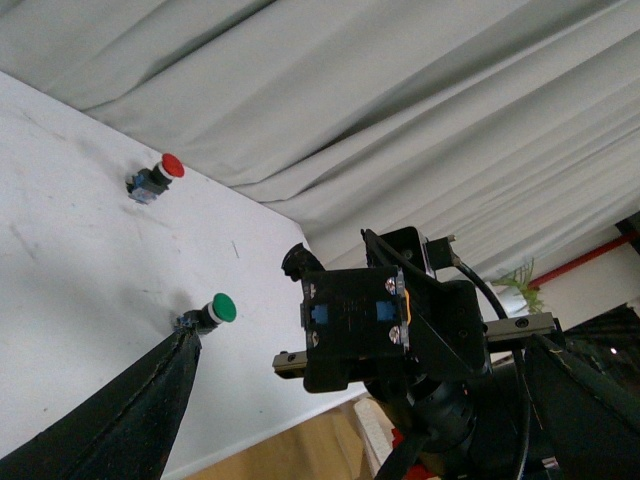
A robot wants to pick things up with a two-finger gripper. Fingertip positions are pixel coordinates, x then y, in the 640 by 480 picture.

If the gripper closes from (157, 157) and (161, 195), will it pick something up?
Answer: Yes

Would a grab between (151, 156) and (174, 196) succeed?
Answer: Yes

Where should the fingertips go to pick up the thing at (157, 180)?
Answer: [[134, 160], [181, 188]]

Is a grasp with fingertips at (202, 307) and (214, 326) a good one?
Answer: No

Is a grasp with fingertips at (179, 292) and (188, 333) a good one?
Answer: No

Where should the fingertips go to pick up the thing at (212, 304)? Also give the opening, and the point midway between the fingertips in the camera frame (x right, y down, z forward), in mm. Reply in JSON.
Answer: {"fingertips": [[196, 296], [220, 338]], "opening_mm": 59, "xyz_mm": [-137, 88, 490]}

